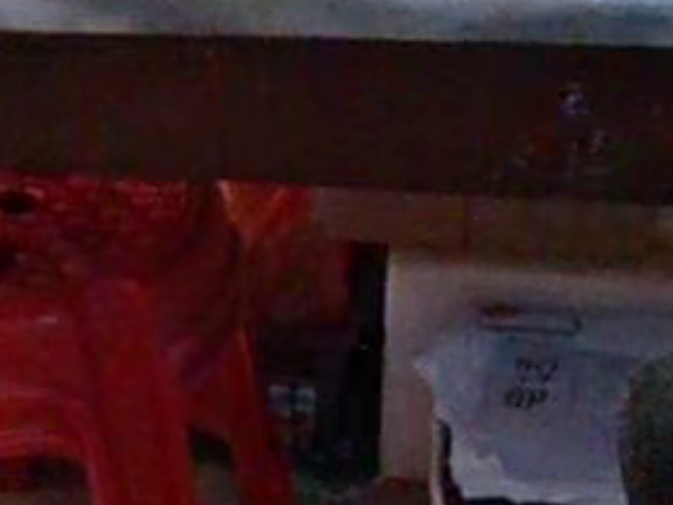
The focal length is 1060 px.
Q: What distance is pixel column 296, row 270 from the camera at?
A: 103.7 centimeters
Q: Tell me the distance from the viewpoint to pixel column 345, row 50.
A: 38.8 centimeters
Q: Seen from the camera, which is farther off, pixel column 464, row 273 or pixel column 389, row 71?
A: pixel column 464, row 273
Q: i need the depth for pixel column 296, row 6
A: 36.2 centimeters
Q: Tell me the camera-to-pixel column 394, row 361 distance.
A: 101.5 centimeters
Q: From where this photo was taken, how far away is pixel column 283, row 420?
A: 110.3 centimeters
